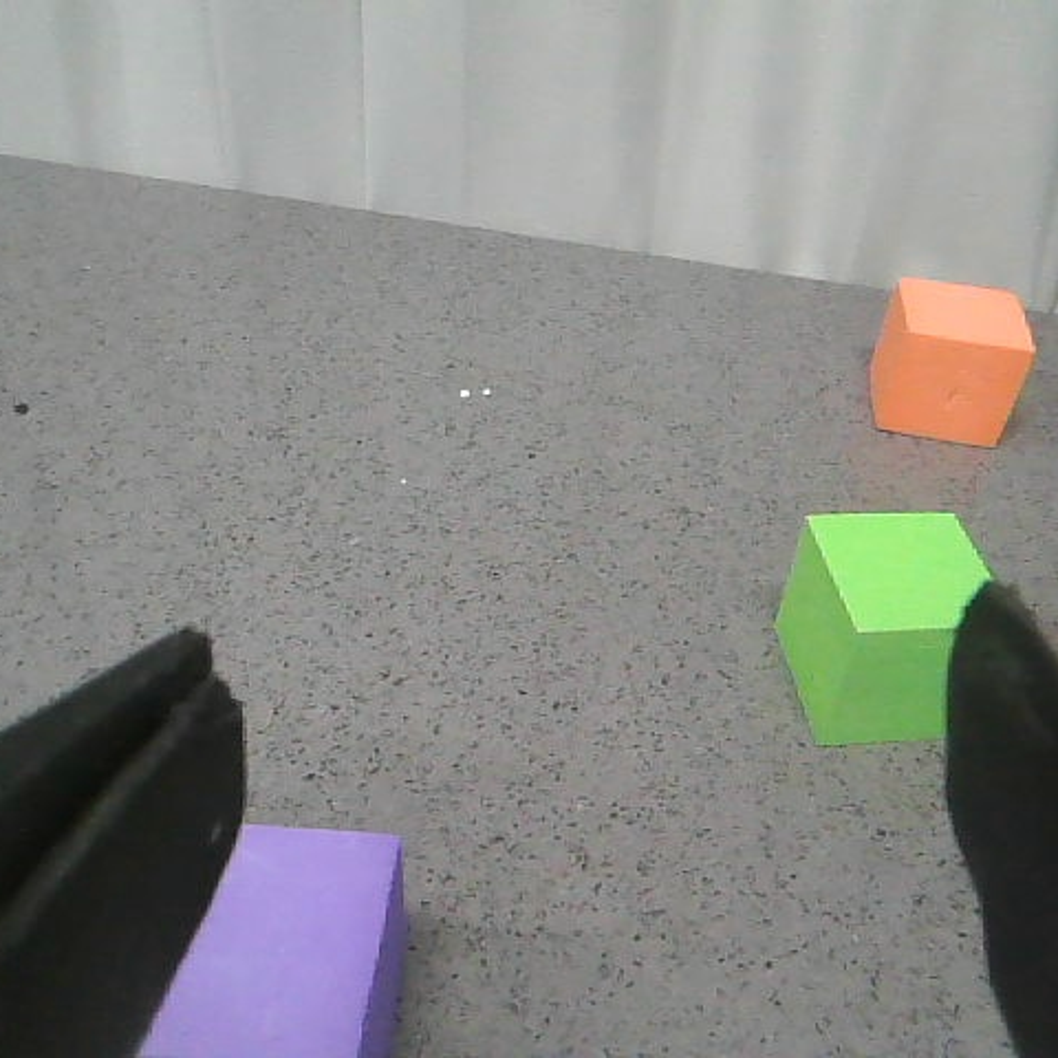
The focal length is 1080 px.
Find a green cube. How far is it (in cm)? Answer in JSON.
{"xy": [880, 585], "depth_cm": 38.3}
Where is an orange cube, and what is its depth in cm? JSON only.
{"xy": [955, 351], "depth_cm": 53.1}
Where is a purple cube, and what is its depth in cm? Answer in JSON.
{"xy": [294, 964], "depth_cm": 26.1}
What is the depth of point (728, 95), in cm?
63.6
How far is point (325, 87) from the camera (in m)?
0.657
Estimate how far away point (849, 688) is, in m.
0.385
